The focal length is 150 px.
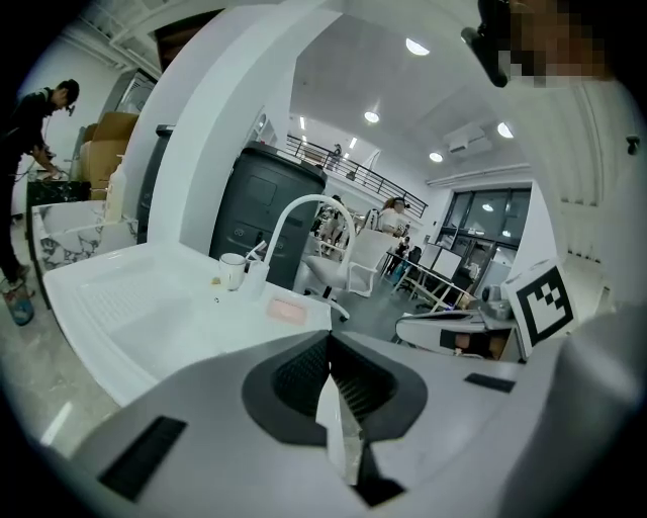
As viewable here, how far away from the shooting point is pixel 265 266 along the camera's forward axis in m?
0.41

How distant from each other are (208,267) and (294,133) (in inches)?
256.30

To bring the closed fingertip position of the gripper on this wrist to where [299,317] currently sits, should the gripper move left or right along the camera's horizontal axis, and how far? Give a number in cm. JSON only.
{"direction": "left", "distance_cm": 8.7}

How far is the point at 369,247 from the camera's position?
1.32 m

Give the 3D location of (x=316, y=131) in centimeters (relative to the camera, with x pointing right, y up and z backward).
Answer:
(-33.2, 475.2, -481.7)

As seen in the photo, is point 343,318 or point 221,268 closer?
point 221,268

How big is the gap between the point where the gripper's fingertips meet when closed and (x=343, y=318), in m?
1.35

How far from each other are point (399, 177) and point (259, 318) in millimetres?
7058

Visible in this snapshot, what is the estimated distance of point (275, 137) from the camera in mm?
2218

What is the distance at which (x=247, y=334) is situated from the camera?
0.41 meters

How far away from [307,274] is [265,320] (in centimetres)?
157.5

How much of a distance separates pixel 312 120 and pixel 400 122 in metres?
3.12

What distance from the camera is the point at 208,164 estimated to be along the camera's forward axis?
0.46 m

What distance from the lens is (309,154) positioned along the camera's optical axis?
528.9 centimetres

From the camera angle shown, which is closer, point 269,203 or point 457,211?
point 269,203

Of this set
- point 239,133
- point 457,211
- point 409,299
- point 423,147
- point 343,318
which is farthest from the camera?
point 457,211

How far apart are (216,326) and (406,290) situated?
12.643 feet

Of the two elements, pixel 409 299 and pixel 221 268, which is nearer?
pixel 221 268

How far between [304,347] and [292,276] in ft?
3.07

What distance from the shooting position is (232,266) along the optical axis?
15.09 inches

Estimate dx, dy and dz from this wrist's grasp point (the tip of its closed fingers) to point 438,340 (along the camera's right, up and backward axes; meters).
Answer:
(0.106, -0.032, -0.012)

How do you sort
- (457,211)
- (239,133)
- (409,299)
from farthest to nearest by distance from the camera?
(457,211), (409,299), (239,133)

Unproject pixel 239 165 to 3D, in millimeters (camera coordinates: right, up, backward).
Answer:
(-456, 480, -671)

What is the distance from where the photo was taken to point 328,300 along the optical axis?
4.408ft

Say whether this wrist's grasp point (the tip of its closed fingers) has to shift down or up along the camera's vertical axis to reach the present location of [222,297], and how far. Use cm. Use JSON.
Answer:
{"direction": "down", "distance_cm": 7.1}

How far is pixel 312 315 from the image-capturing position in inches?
18.44

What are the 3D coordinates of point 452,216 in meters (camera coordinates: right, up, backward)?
(5.464, 1.750, -5.369)
